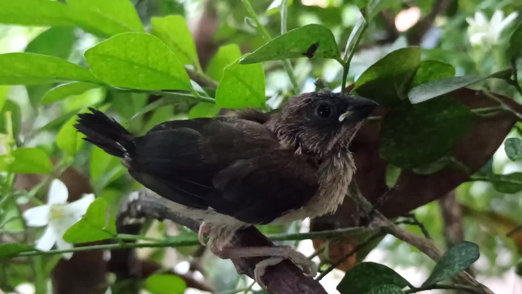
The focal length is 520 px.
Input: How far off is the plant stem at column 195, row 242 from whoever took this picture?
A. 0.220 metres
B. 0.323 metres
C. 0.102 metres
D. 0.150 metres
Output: D.
